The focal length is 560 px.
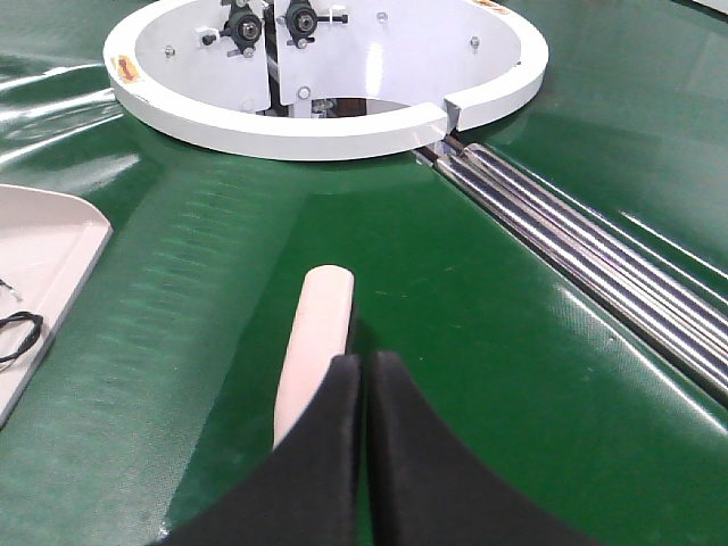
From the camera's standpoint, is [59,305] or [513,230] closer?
[59,305]

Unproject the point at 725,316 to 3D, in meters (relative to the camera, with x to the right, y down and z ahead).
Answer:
(0.307, 0.052, 0.481)

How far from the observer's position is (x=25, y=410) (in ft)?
1.280

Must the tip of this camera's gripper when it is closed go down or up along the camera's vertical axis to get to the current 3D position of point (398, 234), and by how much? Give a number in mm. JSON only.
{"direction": "up", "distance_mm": 50}

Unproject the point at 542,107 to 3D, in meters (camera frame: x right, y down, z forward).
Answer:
(0.247, -0.203, 0.776)

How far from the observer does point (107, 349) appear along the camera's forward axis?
0.431 meters

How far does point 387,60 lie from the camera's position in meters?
1.111

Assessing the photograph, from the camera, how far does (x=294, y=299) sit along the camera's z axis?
47.8 centimetres

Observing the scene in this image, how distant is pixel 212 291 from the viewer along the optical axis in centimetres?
48.1

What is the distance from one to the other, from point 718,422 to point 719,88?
0.651 m

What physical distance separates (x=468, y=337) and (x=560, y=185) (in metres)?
0.263

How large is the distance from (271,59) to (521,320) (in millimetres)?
808

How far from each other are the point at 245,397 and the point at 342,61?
2.865 feet

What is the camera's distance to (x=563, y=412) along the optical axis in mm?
402

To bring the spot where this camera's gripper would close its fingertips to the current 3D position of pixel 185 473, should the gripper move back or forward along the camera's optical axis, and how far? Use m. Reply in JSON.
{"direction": "forward", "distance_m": 0.239}

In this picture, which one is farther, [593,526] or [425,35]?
[425,35]

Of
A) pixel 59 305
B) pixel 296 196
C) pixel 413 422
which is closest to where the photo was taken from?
pixel 413 422

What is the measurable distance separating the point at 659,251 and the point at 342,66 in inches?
30.25

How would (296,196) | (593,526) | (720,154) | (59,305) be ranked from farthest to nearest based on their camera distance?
(720,154)
(296,196)
(59,305)
(593,526)

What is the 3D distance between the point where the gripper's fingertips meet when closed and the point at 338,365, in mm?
16

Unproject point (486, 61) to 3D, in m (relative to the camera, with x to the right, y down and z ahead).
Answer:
(0.212, -0.330, 0.965)

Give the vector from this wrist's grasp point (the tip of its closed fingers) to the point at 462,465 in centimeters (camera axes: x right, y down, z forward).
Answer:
(1.4, -0.1, -4.3)

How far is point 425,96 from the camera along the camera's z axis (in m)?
1.105

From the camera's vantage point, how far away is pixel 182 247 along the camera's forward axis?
0.522 metres

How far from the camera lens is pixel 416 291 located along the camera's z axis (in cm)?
49.1

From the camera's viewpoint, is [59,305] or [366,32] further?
[366,32]

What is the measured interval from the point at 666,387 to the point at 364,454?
38.8 centimetres
